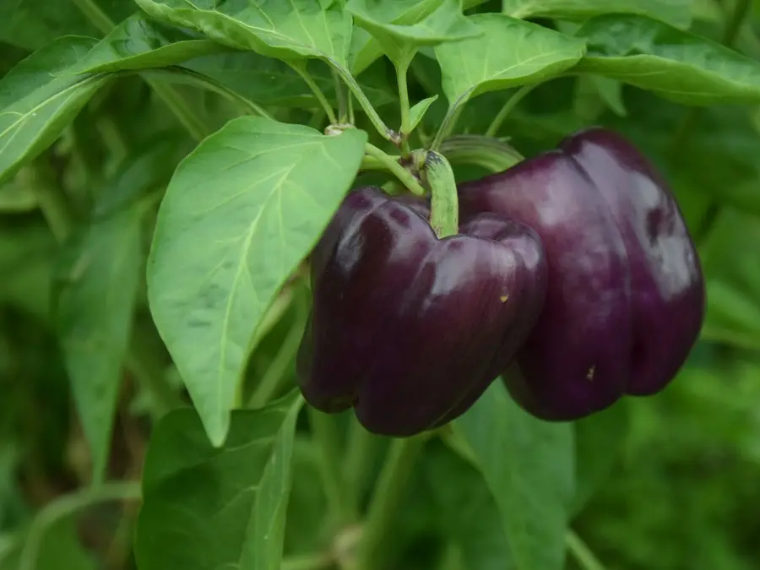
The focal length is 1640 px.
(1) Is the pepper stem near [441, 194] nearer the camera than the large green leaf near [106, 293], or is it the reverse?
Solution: pepper stem
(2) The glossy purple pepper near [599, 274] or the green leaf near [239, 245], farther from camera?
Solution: glossy purple pepper
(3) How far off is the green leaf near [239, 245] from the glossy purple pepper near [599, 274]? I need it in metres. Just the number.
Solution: 0.132
